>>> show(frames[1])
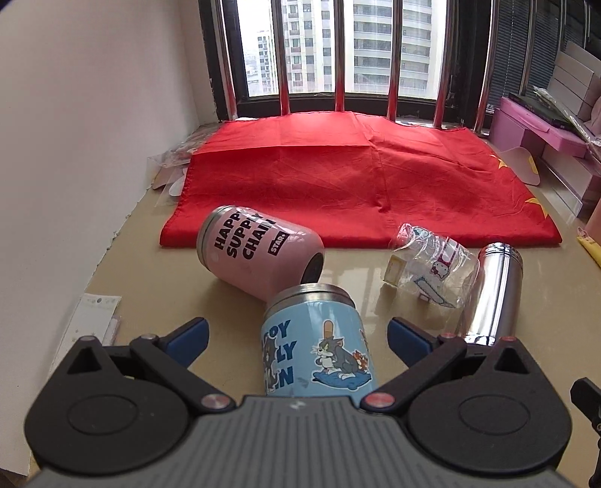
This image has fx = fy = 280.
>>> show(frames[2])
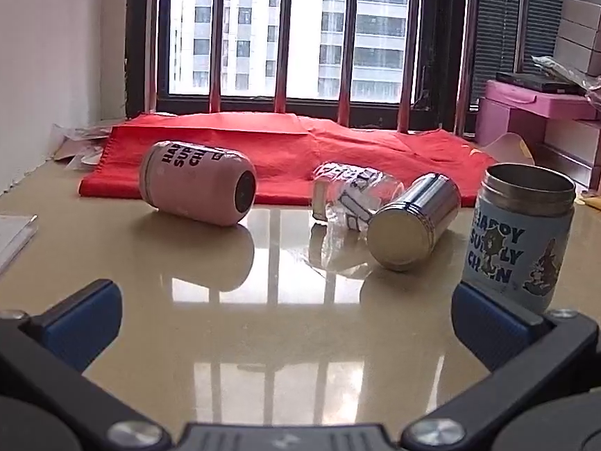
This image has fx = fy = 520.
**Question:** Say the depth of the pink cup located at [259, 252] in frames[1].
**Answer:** 23.6 cm.

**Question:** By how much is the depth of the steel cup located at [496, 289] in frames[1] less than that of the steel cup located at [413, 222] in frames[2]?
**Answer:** 23.7 cm.

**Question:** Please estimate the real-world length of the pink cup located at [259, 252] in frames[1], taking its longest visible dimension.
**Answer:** 12.4 cm.

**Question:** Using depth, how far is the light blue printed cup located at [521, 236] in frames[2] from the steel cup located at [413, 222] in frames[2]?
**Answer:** 11.7 cm.

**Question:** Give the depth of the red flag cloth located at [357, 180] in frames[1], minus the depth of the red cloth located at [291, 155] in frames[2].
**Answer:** -35.0 cm.

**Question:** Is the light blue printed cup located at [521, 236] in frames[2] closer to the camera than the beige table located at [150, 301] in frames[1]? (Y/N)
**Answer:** N.

